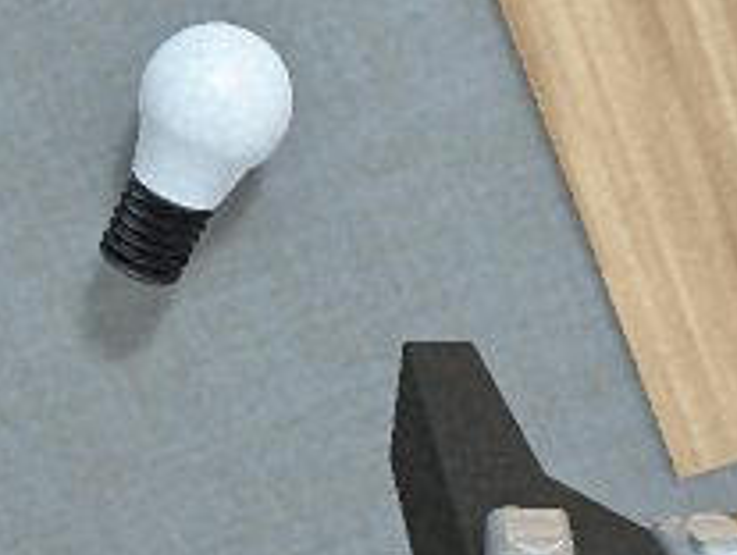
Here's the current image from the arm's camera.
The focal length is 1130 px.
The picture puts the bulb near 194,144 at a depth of 7 inches.
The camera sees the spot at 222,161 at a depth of 8 inches.
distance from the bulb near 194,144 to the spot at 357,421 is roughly 3 inches
